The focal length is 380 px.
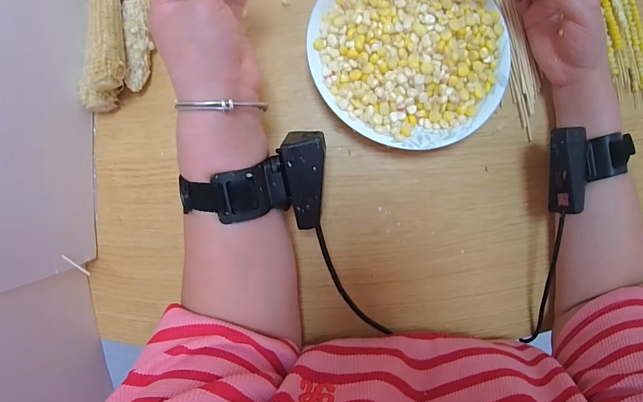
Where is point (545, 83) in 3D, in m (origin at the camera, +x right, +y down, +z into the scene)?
(0.225, -0.102, 0.318)

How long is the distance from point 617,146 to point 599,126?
0.027 metres

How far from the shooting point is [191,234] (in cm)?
26.9

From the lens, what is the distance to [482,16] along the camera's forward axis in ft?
0.936

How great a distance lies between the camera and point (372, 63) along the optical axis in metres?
0.301

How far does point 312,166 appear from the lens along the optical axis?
27.2 centimetres

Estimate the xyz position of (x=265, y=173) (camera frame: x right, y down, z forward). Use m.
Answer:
(-0.040, -0.020, 0.273)

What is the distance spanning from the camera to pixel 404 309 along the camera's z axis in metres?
0.355

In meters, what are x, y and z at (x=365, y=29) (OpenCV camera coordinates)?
(0.040, -0.142, 0.298)

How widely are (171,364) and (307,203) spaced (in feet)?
0.502

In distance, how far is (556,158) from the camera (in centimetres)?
26.4

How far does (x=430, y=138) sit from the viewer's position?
0.308m

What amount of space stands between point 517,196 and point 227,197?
266 millimetres

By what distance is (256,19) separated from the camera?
0.337 m

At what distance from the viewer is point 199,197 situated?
10.03 inches
